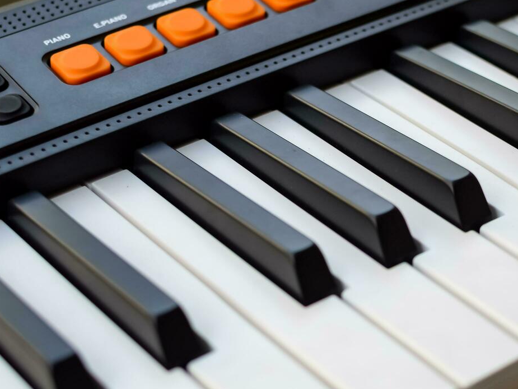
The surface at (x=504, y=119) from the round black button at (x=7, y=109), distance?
11 cm
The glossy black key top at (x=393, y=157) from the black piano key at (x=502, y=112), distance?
3 cm
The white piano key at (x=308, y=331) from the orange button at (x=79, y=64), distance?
9 cm
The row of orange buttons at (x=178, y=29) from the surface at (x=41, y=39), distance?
3 cm
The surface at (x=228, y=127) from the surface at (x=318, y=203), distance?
4 cm
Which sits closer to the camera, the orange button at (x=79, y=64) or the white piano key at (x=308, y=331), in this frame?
The white piano key
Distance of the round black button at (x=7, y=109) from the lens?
34 cm
